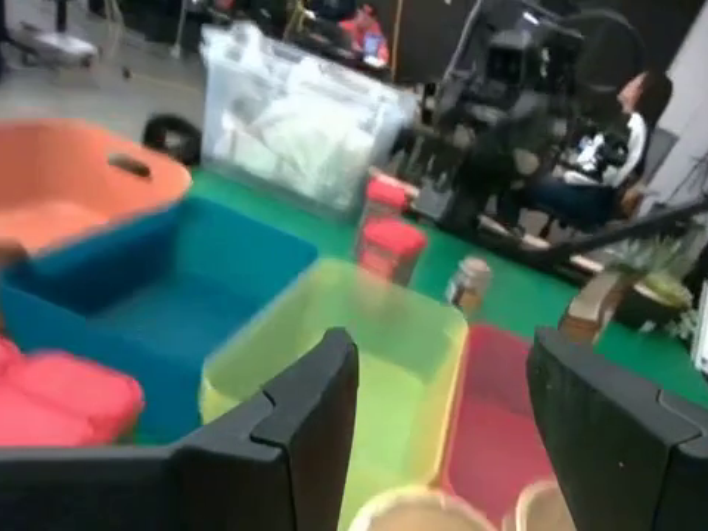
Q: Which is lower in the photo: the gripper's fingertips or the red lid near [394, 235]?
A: The gripper's fingertips
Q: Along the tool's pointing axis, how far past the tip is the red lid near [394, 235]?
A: Roughly 34.3cm
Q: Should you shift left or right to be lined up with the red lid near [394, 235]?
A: Left
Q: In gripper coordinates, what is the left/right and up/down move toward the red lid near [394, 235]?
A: Left by 1.4cm, down by 6.8cm
